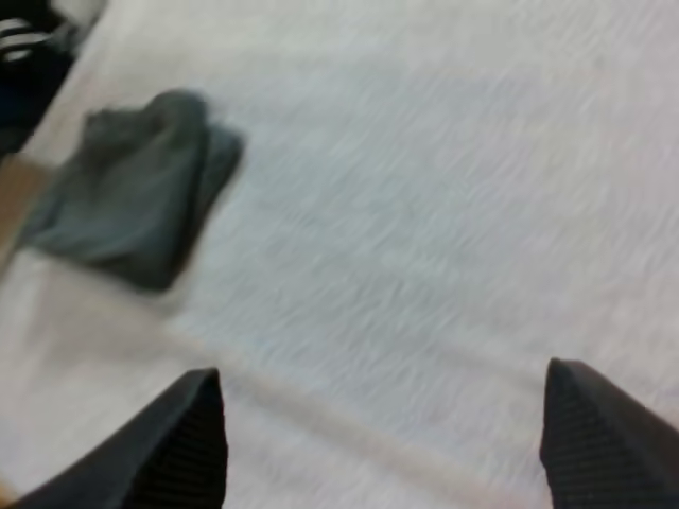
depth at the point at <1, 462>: 51.5 cm
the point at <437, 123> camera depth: 45.5 cm
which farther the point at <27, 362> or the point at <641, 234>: the point at <27, 362>
